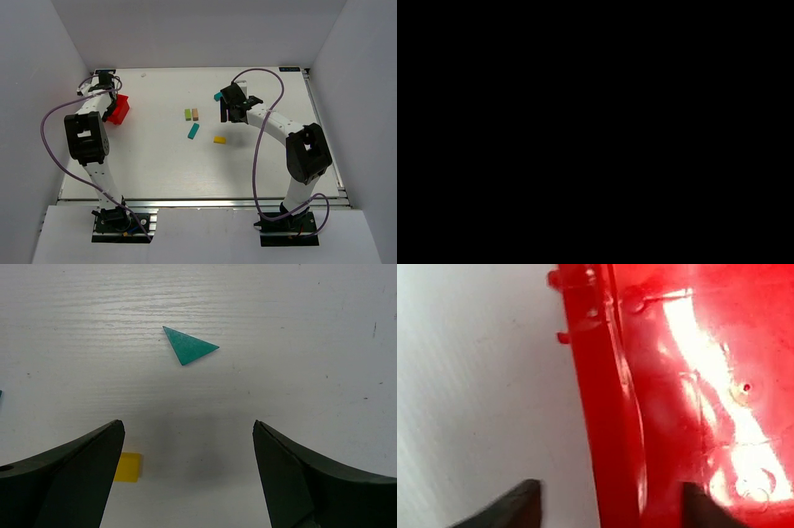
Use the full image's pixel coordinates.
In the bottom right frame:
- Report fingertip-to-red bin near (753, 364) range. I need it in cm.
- 8.3 centimeters.
